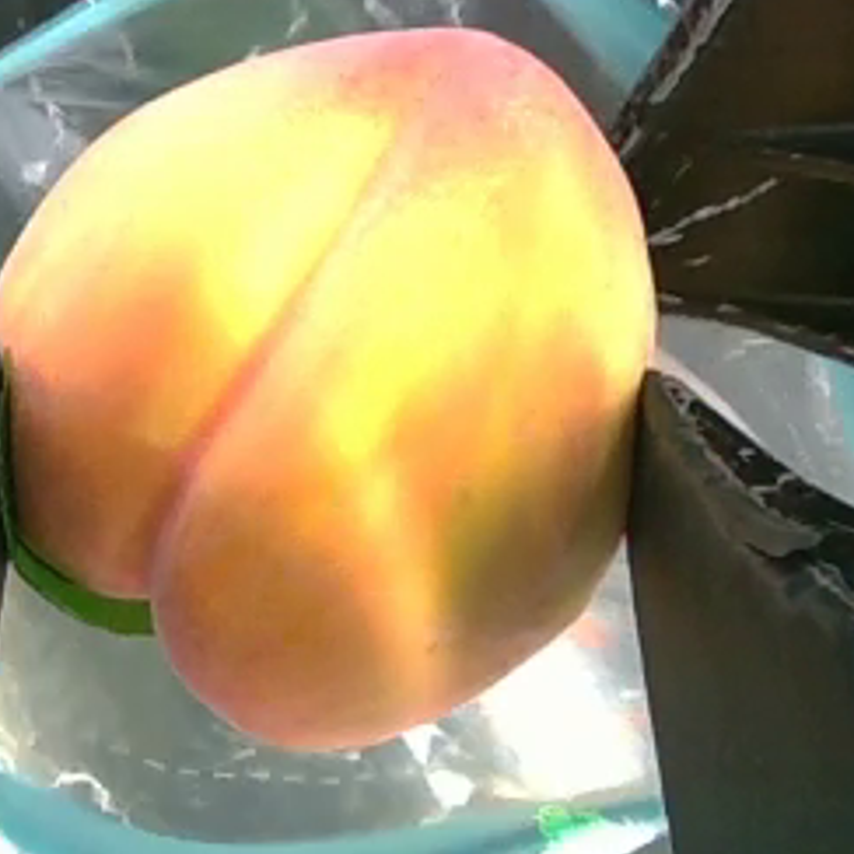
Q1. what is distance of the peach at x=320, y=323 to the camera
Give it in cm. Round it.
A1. 12 cm

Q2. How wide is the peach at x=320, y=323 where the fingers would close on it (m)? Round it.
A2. 0.06 m

